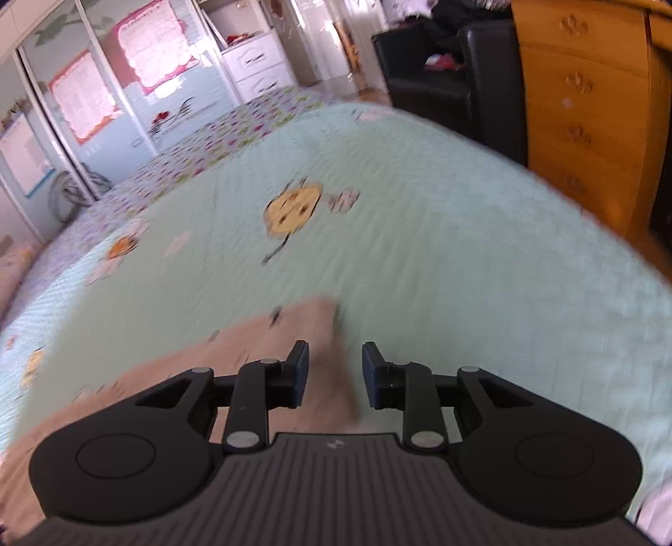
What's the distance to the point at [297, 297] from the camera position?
It's about 218 mm away.
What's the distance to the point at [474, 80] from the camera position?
It's about 710 mm away.
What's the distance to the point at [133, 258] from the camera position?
It's about 406 mm away.
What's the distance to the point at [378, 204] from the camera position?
It's about 254 mm away.
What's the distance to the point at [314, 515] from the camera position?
It's about 41 mm away.
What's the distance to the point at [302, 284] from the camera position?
It's about 224 mm away.
